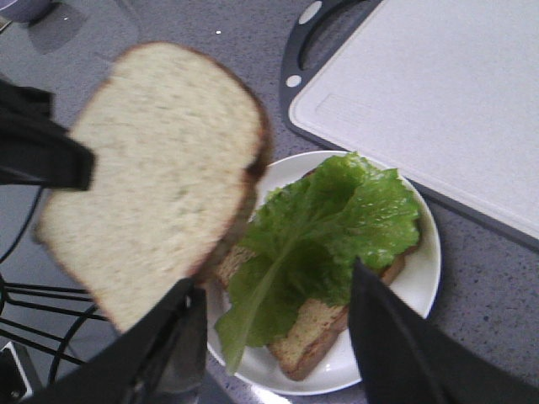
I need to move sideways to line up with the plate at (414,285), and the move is 91 mm right.
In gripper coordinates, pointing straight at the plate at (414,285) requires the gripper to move down.
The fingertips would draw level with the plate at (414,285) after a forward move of 133 mm.
